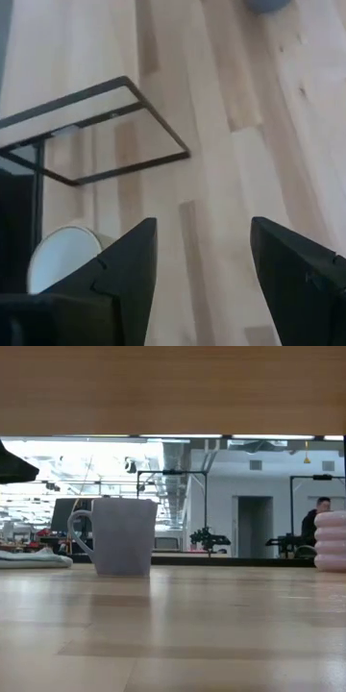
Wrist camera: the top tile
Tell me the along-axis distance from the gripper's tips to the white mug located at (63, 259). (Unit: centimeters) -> 19.4 centimeters
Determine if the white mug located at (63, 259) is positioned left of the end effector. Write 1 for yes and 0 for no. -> 1
